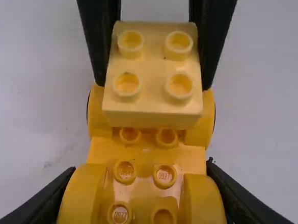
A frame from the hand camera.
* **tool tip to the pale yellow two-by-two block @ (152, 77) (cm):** 5
